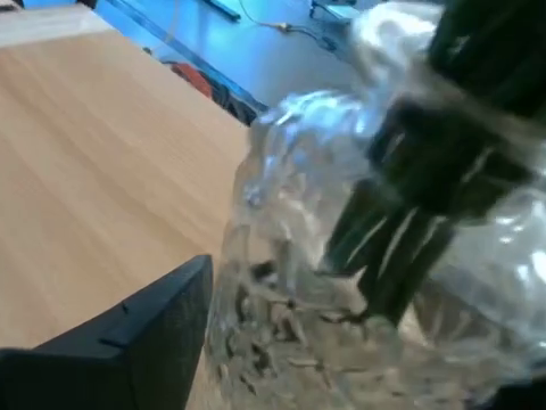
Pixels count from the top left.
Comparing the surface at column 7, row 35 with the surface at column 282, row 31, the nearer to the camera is the surface at column 7, row 35.
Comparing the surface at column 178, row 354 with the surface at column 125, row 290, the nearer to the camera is the surface at column 178, row 354.
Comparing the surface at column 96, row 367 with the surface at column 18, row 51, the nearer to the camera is the surface at column 96, row 367.
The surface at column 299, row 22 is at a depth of 197.4cm.
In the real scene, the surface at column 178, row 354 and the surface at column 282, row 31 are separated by 216.2cm, point to point.
